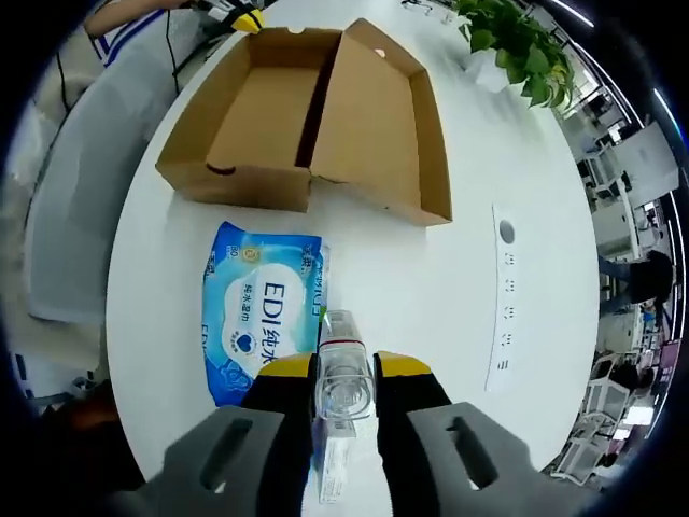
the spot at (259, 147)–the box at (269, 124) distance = 4.2 centimetres
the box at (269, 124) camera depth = 26.2 centimetres
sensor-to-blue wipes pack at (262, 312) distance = 18.4 centimetres
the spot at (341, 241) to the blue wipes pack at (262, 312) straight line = 11.5 centimetres
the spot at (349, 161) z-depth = 19.4 centimetres
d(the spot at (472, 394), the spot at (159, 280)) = 43.8 centimetres
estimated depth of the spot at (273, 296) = 18.9 centimetres
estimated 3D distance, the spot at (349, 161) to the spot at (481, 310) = 25.5 centimetres
